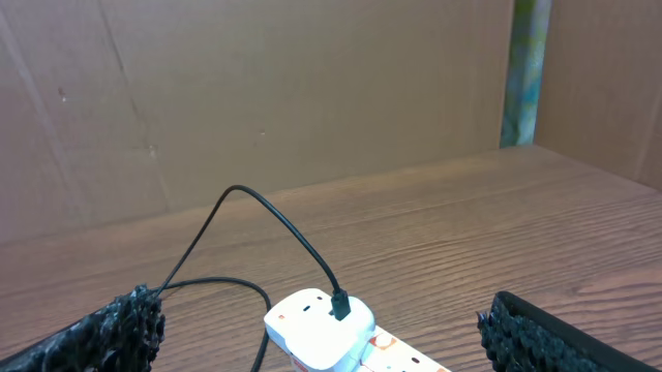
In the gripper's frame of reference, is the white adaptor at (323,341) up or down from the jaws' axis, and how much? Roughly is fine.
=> 14 cm down
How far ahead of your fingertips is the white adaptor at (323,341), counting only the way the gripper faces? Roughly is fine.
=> 11 cm
